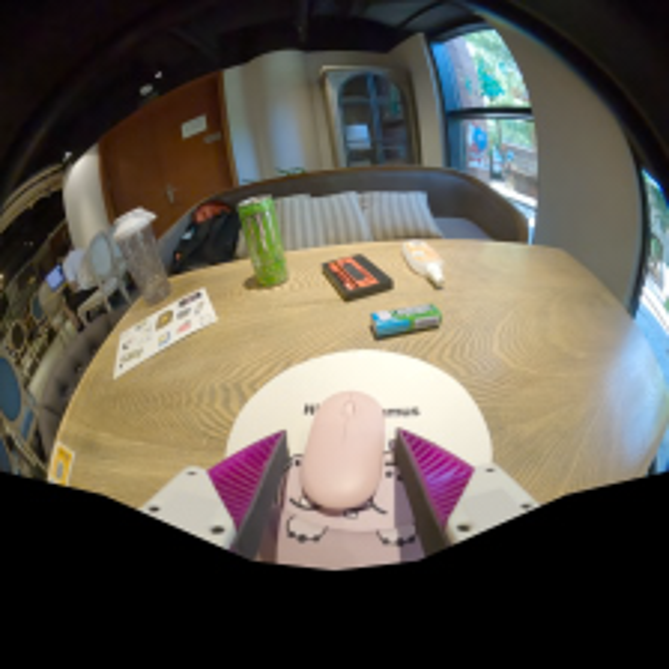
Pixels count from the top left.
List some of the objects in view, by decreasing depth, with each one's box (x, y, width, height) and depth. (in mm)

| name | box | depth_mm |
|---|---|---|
| gray sofa | [158, 167, 371, 102] | 1194 |
| striped pillow | [236, 194, 75, 66] | 1159 |
| black backpack | [170, 203, 72, 72] | 1135 |
| striped pillow | [302, 191, 71, 57] | 1103 |
| striped pillow | [358, 191, 84, 51] | 1099 |
| white glue bottle | [403, 239, 42, 48] | 405 |
| white sticker sheet | [113, 290, 105, 89] | 405 |
| black red cassette tape | [323, 254, 71, 48] | 392 |
| clear plastic cup | [113, 209, 57, 96] | 359 |
| green drink can | [236, 197, 51, 90] | 357 |
| blue green gum pack | [370, 305, 72, 32] | 289 |
| round white mouse pad | [227, 349, 266, 117] | 227 |
| pink computer mouse | [302, 391, 83, 120] | 167 |

